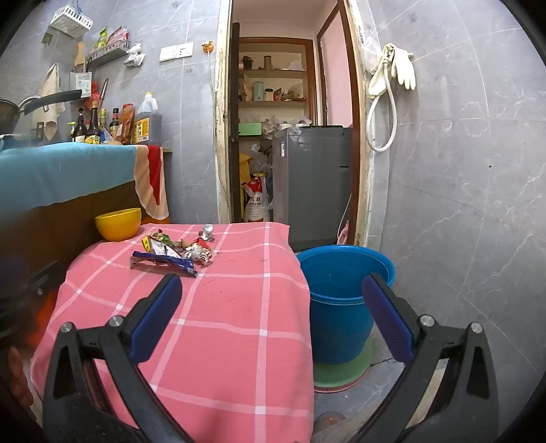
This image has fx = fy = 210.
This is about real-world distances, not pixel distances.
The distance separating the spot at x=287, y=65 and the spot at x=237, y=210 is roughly 169 centimeters.
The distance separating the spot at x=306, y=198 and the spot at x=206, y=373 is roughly 124 centimeters.
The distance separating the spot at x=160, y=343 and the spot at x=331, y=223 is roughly 134 centimeters.
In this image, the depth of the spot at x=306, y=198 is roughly 133 centimeters.
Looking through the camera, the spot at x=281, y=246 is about 41 centimeters away.
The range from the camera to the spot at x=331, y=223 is 140 centimeters.
